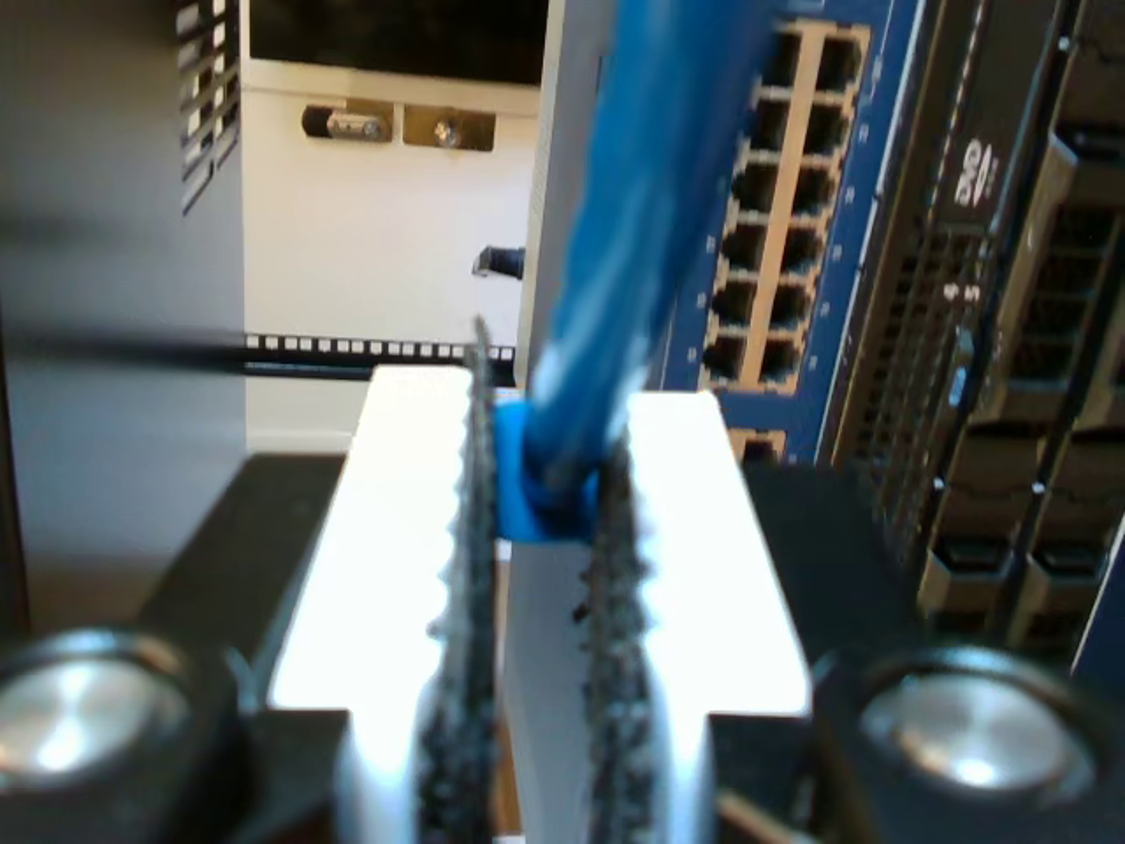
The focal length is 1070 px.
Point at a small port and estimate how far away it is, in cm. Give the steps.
Position in the image: (756, 183)
Edge pixels: (749, 210), (757, 165)
Apparent span = √((757 − 749)² + (210 − 165)²) = 46 px
True span ≈ 1.0 cm
Depth = focal length × true span / apparent span = 1070 × 1.0 / 46 = 23.3 cm
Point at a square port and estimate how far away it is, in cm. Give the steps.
Position in the image: (827, 132)
Edge pixels: (822, 154), (830, 106)
Apparent span = √((830 − 822)² + (154 − 106)²) = 49 px
True span ≈ 1.1 cm
Depth = focal length × true span / apparent span = 1070 × 1.1 / 49 = 24.0 cm
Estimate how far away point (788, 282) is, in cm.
26.4
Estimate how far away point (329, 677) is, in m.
0.07
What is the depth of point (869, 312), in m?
0.27
